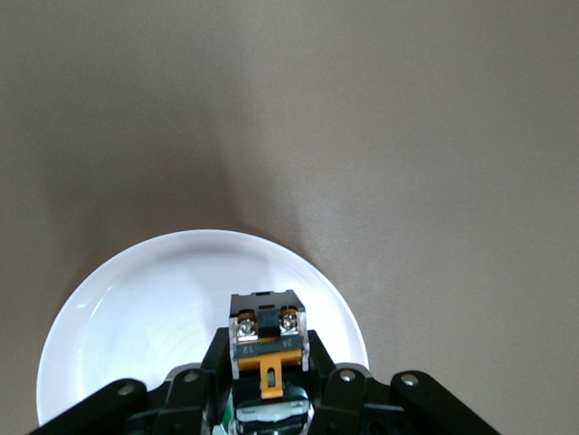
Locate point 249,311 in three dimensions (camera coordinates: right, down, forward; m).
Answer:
(-0.016, 0.036, 0.136)

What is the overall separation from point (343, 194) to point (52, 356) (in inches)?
7.36

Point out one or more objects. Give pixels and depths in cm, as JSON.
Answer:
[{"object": "switch", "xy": [267, 337], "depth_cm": 12.9}, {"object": "plate", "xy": [136, 307], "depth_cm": 19.9}]

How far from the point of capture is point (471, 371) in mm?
228

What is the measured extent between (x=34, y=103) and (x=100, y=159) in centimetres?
4.6

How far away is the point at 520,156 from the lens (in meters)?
0.221

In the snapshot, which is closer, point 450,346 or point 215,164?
point 215,164

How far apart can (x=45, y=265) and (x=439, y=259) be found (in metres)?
0.235

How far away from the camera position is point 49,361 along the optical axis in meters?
0.190

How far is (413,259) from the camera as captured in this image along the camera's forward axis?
219 mm

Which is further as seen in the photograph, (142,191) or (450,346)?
(450,346)

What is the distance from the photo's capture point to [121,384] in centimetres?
10.8

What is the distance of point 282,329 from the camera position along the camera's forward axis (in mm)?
131

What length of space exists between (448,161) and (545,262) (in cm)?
9.5

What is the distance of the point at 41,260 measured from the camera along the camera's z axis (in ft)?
0.651

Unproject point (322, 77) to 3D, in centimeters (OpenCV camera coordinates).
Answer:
(1.8, -8.4, 20.7)

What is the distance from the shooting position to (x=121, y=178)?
20.0 cm
